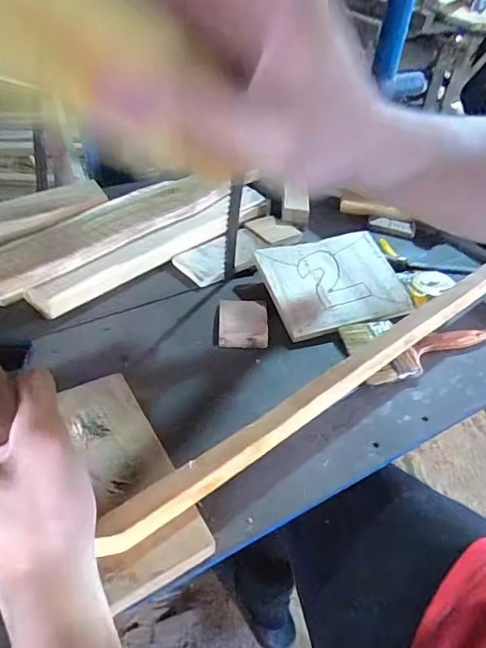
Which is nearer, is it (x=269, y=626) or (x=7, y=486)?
(x=7, y=486)

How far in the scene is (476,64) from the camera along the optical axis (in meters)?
2.01

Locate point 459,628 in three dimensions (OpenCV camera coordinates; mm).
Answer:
(156, 219, 332)

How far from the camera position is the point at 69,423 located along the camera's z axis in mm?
437

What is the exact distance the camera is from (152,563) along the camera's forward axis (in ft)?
1.15

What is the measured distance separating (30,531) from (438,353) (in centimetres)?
49.0

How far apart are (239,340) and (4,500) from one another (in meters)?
0.36

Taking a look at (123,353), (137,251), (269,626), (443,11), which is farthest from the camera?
(443,11)

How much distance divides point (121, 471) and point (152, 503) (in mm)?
55

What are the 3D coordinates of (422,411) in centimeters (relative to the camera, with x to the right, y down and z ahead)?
(19.4, 9.5, 49.9)

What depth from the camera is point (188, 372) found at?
0.52 metres

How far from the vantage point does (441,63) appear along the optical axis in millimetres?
1897

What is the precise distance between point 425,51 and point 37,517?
2.06m

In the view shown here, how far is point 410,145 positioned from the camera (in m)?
0.21

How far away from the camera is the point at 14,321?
55.6cm

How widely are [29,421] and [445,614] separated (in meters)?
0.33

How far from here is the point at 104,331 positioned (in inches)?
21.81

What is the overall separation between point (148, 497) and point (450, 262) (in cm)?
52.8

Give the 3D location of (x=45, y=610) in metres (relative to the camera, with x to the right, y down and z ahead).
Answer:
(-0.084, 0.123, 0.198)

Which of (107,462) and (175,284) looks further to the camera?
(175,284)

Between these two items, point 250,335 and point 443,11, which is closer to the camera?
point 250,335

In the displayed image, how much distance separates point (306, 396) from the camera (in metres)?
0.44

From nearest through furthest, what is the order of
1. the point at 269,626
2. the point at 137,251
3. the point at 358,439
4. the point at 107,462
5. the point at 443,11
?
the point at 107,462, the point at 358,439, the point at 137,251, the point at 269,626, the point at 443,11
